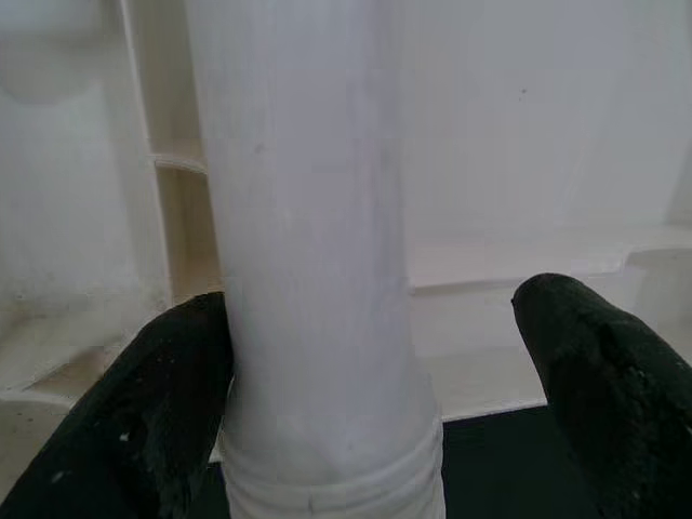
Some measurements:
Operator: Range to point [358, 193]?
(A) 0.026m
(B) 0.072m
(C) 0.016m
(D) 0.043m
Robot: B
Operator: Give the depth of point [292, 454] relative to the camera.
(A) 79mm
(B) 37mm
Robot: A
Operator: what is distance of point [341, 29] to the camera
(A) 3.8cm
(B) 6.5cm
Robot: B
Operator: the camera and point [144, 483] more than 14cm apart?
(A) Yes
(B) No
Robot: B
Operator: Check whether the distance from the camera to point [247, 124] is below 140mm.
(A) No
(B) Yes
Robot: B
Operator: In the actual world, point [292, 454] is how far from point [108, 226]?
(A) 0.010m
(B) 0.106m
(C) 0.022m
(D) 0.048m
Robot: B
